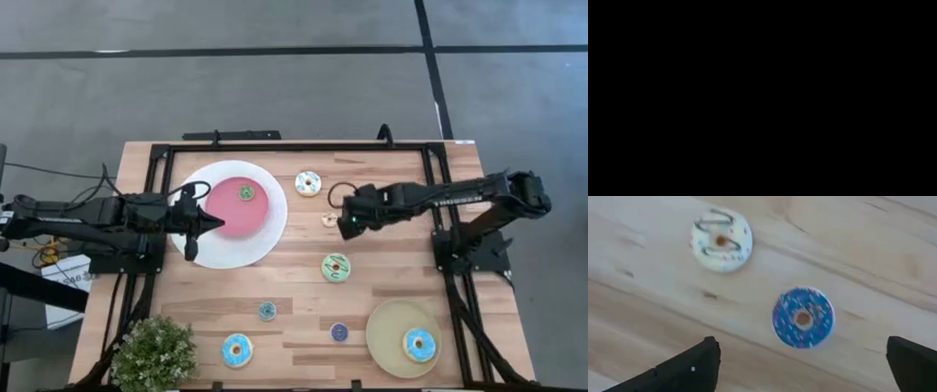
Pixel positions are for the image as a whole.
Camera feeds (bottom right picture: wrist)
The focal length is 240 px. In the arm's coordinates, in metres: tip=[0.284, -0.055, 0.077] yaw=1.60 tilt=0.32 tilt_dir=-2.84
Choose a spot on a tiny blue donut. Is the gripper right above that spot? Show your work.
Tiny blue donut: pixel (803, 318)
Spot straight below the gripper: (804, 323)
Offset right in the picture: about -0.001 m
Offset up in the picture: about 0.003 m
Picture right, in the arm's axes = (cos(yaw), sin(yaw)) = (cos(1.60), sin(1.60)) = (-0.029, 1.000)
Picture up, in the arm's axes = (-sin(yaw), cos(yaw)) = (-1.000, -0.029)
Move = offset right * picture right + offset up * picture up = -0.001 * (-0.029, 1.000) + 0.003 * (-1.000, -0.029) = (-0.003, -0.001) m
Goal = tip + move = (0.284, -0.055) + (-0.003, -0.001) = (0.281, -0.056) m
Distance to move = sqrt((-0.003)^2 + (-0.001)^2) = 0.003 m
Lined up (within 0.02 m)? 0.003 < 0.02, so yes
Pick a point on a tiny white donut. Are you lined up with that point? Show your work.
Tiny white donut: pixel (722, 240)
Spot straight below the gripper: (804, 323)
Offset right in the picture: about -0.063 m
Offset up in the picture: about 0.063 m
Picture right, in the arm's axes = (cos(yaw), sin(yaw)) = (cos(1.60), sin(1.60)) = (-0.029, 1.000)
Picture up, in the arm's axes = (-sin(yaw), cos(yaw)) = (-1.000, -0.029)
Move = offset right * picture right + offset up * picture up = -0.063 * (-0.029, 1.000) + 0.063 * (-1.000, -0.029) = (-0.061, -0.065) m
Goal = tip + move = (0.284, -0.055) + (-0.061, -0.065) = (0.223, -0.120) m
Distance to move = sqrt((-0.061)^2 + (-0.065)^2) = 0.089 m
Lined up (within 0.02 m)? 0.089 >= 0.02, so no
